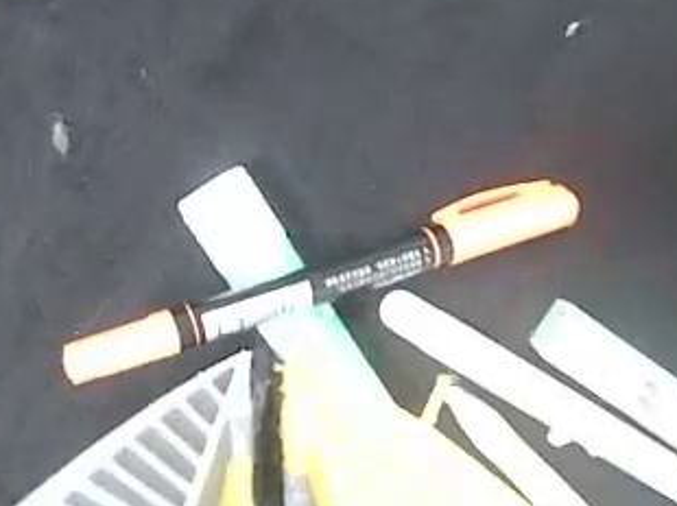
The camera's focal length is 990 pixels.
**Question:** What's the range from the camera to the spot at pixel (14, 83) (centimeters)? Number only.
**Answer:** 26.1

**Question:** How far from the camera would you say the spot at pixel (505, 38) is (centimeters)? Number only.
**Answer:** 27.4

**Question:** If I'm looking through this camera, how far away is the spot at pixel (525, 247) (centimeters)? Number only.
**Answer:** 28.0

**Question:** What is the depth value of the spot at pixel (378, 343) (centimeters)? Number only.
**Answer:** 27.3

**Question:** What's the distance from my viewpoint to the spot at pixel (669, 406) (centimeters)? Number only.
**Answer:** 28.6

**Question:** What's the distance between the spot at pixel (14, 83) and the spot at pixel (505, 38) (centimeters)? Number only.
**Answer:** 13.3

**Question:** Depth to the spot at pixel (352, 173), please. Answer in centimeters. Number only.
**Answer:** 27.6

